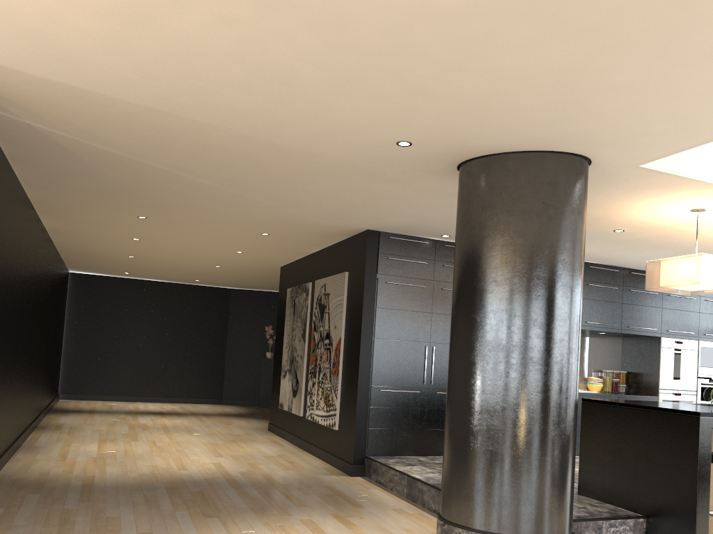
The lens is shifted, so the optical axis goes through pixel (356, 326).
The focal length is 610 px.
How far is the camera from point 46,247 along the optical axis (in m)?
8.36

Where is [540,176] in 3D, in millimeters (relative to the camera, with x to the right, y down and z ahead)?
(1211, -980, 4042)

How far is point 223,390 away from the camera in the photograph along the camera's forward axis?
14339 millimetres

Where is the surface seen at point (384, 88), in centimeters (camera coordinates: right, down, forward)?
(15, -126, 327)

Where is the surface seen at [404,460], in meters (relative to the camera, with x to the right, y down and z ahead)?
(0.51, 1.46, 6.63)

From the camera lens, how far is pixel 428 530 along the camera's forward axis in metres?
4.74

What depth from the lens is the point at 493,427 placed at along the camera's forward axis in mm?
4028

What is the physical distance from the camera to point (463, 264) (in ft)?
14.0

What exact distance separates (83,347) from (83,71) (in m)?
11.0

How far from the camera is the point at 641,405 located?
16.0 ft

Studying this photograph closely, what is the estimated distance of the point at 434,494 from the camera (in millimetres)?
5335

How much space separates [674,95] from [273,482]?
4737 millimetres

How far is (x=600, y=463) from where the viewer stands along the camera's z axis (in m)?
5.20

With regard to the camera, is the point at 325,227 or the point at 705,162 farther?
the point at 325,227

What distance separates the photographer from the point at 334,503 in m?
5.42

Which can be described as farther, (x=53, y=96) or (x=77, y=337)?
(x=77, y=337)

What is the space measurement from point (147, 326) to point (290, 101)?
11.2 m

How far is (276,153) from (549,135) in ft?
6.18

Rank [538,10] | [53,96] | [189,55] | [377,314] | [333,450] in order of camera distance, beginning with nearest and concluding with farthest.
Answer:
[538,10] < [189,55] < [53,96] < [377,314] < [333,450]

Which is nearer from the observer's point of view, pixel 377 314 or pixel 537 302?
pixel 537 302

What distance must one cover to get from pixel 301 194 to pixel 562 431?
3.05m

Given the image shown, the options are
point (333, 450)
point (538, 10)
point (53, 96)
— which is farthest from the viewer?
point (333, 450)

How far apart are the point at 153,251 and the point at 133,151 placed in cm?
510
